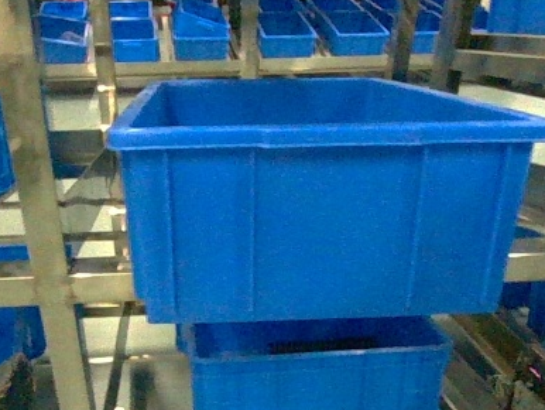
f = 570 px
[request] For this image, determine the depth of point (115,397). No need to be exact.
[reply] 106 cm
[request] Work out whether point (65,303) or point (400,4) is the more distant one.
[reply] point (400,4)
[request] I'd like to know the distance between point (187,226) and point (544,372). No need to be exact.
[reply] 38 cm
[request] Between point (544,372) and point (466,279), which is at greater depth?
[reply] point (466,279)
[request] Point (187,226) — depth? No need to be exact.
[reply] 46 cm
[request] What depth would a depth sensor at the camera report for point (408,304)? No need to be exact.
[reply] 51 cm
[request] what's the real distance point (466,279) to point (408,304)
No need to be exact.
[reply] 5 cm
